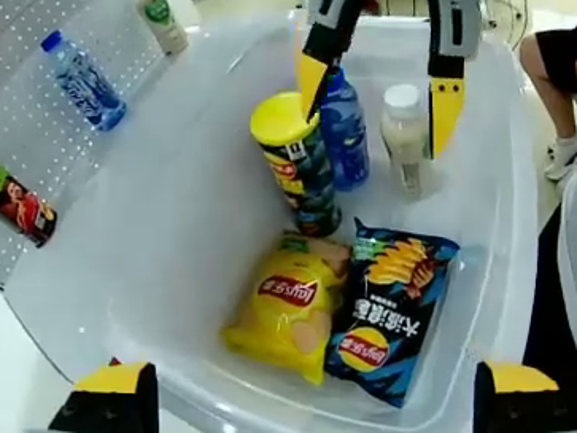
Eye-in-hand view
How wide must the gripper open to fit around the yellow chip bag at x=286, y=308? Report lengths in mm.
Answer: 102 millimetres.
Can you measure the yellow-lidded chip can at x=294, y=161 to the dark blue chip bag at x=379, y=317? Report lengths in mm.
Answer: 184 millimetres.
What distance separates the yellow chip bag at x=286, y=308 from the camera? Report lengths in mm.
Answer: 346 millimetres.
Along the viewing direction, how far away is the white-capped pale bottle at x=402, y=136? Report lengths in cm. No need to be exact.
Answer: 36 centimetres.
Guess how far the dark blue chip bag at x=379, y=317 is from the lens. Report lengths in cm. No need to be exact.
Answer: 33 centimetres.
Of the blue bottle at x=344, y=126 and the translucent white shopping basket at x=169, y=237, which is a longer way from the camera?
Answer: The blue bottle.
